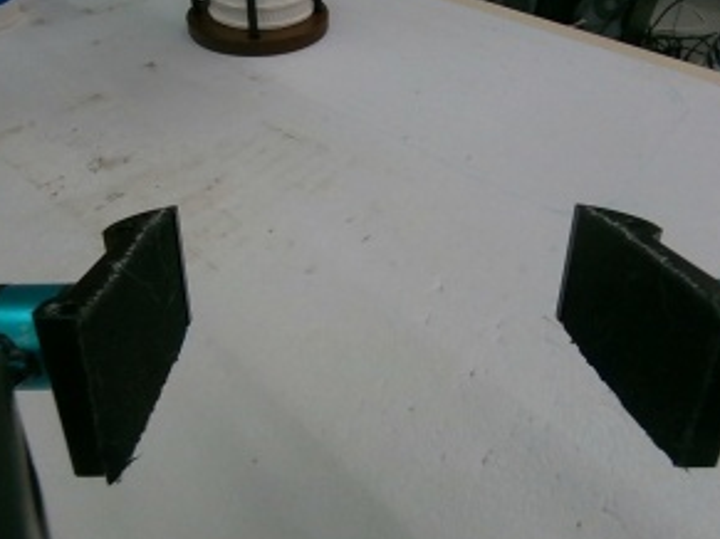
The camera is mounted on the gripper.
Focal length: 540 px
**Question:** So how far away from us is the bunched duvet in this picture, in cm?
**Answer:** no bunched duvet in this image

